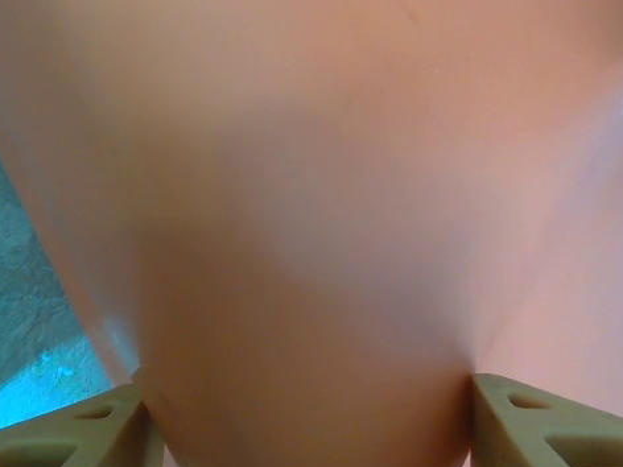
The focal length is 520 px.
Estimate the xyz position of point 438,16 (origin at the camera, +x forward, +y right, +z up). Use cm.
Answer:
(10.9, 2.7, 4.7)

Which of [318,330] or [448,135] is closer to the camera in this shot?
[318,330]

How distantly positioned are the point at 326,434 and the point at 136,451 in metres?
0.031

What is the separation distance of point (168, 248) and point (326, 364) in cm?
3.3

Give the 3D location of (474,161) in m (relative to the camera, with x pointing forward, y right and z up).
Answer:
(0.115, 0.036, 0.016)

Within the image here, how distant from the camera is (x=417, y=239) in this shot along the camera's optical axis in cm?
10.4

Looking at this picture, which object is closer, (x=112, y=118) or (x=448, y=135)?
(x=112, y=118)

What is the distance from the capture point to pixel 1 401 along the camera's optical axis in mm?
100

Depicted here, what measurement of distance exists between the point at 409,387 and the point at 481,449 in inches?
0.62

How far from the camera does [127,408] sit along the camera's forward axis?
0.082m

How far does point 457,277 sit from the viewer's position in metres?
0.109

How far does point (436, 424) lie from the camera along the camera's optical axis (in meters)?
0.096

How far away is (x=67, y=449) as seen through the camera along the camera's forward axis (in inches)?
2.80

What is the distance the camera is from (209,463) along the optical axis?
0.088 m

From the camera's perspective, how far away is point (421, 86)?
108 mm

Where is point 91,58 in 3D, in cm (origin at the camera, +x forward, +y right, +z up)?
(7.9, -3.5, 2.8)

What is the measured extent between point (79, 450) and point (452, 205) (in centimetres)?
8.2

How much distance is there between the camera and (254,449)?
8.7 centimetres

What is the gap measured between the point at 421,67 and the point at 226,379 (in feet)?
0.240

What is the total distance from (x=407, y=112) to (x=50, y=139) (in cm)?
6.7
